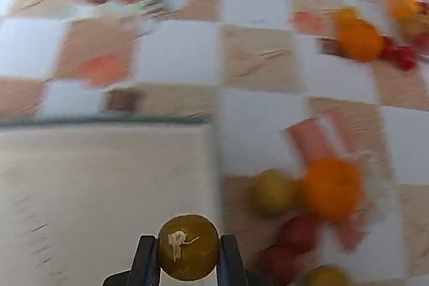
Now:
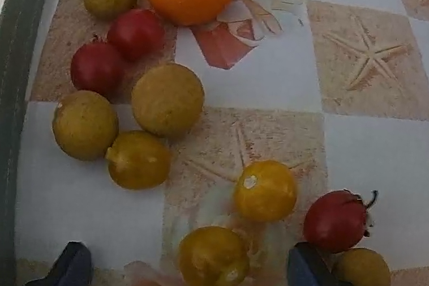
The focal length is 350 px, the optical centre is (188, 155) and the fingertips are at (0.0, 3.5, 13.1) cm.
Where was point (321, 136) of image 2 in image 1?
out of view
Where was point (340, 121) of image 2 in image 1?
[414, 281]
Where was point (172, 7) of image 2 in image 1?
[326, 216]
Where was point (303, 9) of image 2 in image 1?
[394, 195]
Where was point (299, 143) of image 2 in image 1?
out of view
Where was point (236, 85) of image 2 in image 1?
[359, 266]
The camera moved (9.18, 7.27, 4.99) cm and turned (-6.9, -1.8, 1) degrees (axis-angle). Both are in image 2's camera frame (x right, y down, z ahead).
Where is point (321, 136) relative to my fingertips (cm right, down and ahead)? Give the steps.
Match in image 1: out of view, so can't triangulate
Estimated depth ≈ 13.6 cm
Right of the camera ≈ 5.4 cm
Down from the camera ≈ -0.8 cm
Offset = (right, down, depth) - fingertips = (5.4, -0.8, 13.6) - (0.0, 3.5, 13.1) = (5.4, -4.3, 0.5) cm
Between the fingers? no
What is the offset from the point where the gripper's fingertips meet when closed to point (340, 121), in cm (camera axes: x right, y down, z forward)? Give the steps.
Match in image 1: (414, 281)
Lens distortion: too large to triangulate
Estimated depth ≈ 13.8 cm
Right of the camera ≈ 6.5 cm
Down from the camera ≈ -1.5 cm
Offset = (right, down, depth) - fingertips = (6.5, -1.5, 13.8) - (0.0, 3.5, 13.1) = (6.5, -5.0, 0.7) cm
Between the fingers? no
